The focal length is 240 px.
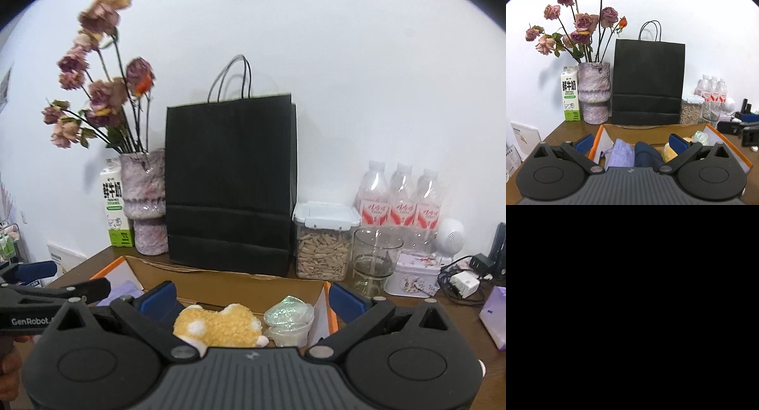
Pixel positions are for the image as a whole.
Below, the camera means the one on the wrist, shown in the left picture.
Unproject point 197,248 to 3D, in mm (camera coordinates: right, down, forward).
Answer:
(-114, 42, 468)

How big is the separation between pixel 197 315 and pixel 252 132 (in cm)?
29.2

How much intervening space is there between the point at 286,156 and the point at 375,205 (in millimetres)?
195

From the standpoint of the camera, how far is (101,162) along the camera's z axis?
625 millimetres

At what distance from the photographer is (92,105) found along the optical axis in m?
0.316

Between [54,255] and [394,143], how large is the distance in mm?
1493

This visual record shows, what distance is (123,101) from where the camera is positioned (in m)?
0.353

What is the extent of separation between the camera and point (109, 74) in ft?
1.666

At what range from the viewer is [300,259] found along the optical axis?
1.390ft

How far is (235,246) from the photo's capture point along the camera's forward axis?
44.2 centimetres

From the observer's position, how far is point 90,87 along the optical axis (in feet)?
0.984

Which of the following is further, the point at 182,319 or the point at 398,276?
the point at 398,276

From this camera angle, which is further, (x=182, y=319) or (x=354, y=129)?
(x=354, y=129)

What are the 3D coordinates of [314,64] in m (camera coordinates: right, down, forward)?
(0.125, -0.338, 0.389)

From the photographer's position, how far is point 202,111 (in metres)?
0.389

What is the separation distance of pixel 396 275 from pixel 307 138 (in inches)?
12.63

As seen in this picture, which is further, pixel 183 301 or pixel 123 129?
pixel 123 129
